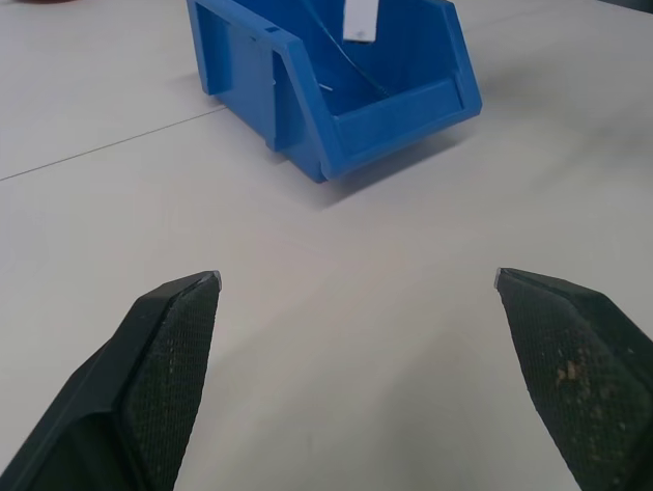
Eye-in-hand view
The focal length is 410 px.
Of the pair the bin at pixel 388,113 and the point at 540,291, the one farther out is the bin at pixel 388,113.
How much farther the point at 258,35 is than the point at 591,429 from the camera: 0.157 metres.
The straight-line distance between the point at 258,35 and the bin at pixel 388,113 is 0.085 metres.
The point at 417,123 and the point at 591,429 sit about 0.215 metres from each other.
